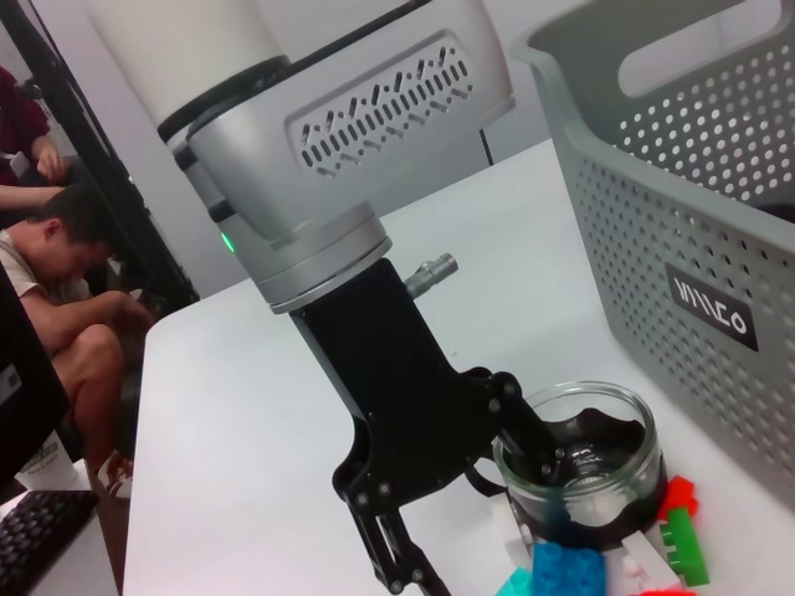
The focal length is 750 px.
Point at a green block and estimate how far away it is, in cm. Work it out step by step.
Position in the image: (686, 559)
Endpoints: (668, 553), (698, 544)
Apparent size = √((698 − 668)² + (553 − 544)²) = 31 px
Real size ≈ 1.4 cm
Distance = focal length × real size ÷ apparent size = 750 × 1.4 ÷ 31 = 33.9 cm
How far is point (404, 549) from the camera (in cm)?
31.5
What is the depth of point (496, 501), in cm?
39.1
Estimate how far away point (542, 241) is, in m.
0.620
